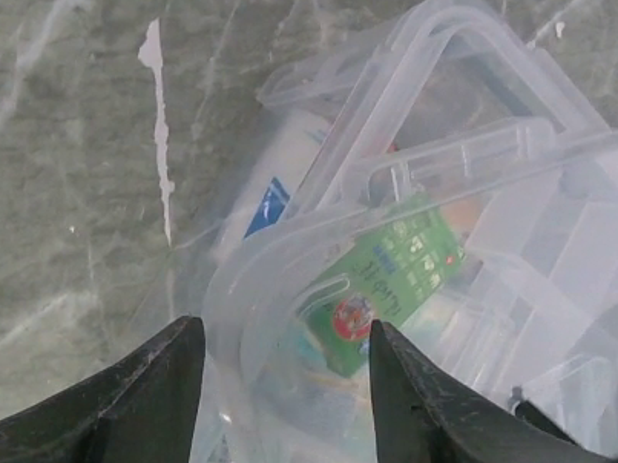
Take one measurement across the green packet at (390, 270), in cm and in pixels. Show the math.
Actual size ≈ 5.6 cm
Edges: (319, 342), (443, 218)
Size in the image = √((443 - 319)² + (342 - 218)²) = 175 px
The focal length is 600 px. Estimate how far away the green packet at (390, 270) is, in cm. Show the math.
Depth = focal length × actual size / size in the image = 600 × 5.6 / 175 = 19.2 cm
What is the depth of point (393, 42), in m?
0.18
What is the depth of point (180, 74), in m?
0.27
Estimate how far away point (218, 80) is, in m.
0.28
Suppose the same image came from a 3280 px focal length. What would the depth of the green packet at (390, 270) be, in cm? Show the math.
Depth = focal length × actual size / size in the image = 3280 × 5.6 / 175 = 105.0 cm
